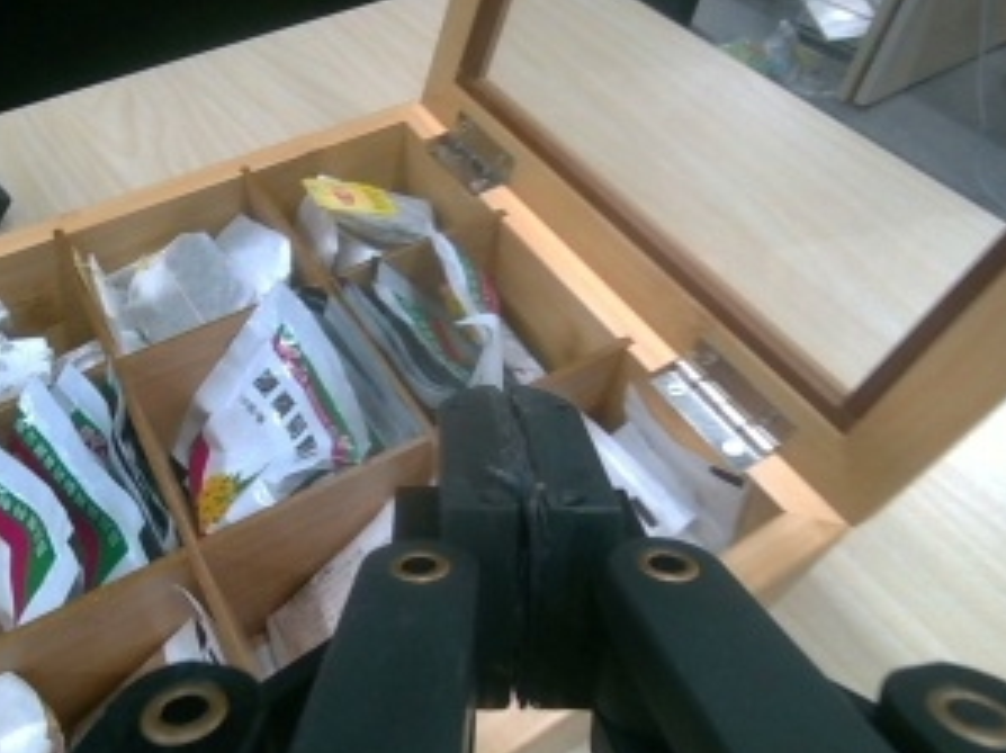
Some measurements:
Input: If you had to point to where the metal hinge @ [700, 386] is, would you point left or right of centre?
Output: right
Input: If the gripper were lined up over the metal hinge but meant to reach the white packet @ [21, 731], which way should it shift in the image, left or right?
Output: left
Input: Does the white packet @ [21, 731] fall inside the right half of the frame?
Output: no
